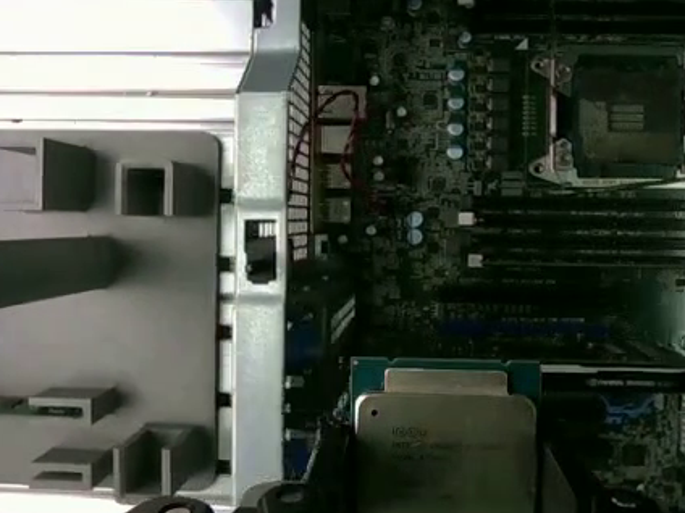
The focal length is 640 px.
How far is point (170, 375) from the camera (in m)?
0.368
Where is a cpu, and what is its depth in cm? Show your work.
Location: (443, 470)
Endpoints: (356, 466), (537, 469)
Size in the image = sqrt((537 - 356)**2 + (469 - 466)**2) = 181 px
Physical size ~ 4.2 cm
Depth = focal length * physical size / size in the image = 640 * 4.2 / 181 = 14.9 cm
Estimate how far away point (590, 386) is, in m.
0.276
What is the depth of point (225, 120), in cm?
36.9
